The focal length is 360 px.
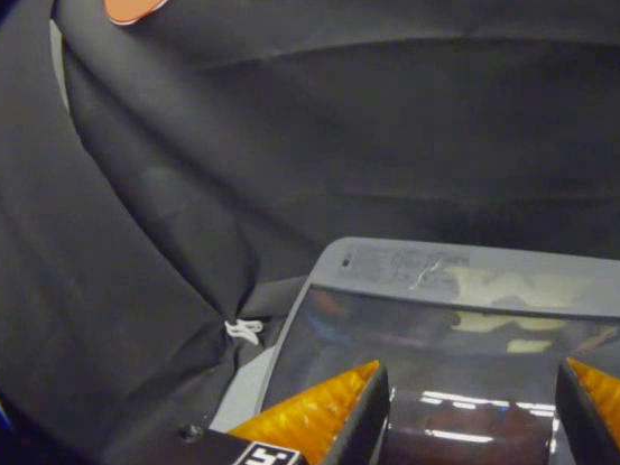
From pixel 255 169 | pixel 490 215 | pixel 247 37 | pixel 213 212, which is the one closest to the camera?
pixel 247 37

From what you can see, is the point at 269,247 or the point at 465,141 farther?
the point at 269,247

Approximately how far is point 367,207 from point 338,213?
0.219 feet

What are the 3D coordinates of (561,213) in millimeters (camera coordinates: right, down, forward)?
(430, -39, 516)

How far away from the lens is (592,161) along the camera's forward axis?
1.364 ft

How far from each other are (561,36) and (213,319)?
1.046 m

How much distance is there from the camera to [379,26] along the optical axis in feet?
1.300

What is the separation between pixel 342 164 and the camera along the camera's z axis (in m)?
0.607

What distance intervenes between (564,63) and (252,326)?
93.6 cm

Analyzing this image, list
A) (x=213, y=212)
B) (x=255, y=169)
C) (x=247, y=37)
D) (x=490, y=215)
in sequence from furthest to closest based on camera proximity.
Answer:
(x=213, y=212)
(x=255, y=169)
(x=490, y=215)
(x=247, y=37)

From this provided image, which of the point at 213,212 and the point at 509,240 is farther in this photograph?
the point at 213,212

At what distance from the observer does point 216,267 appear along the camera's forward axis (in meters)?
0.923

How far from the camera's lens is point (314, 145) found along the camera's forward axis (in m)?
0.596

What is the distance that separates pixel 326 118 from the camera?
544 mm

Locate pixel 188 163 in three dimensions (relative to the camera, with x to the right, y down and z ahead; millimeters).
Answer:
(-277, -157, 733)

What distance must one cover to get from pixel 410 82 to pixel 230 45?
0.306 metres

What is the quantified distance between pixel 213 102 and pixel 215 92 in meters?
0.023

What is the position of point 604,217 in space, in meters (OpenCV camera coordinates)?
(0.513, -0.030, 0.482)

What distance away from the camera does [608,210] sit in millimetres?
467

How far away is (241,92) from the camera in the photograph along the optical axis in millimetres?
561

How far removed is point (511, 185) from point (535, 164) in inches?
2.44

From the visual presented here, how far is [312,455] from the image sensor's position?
0.300 feet

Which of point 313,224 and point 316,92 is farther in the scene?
point 313,224
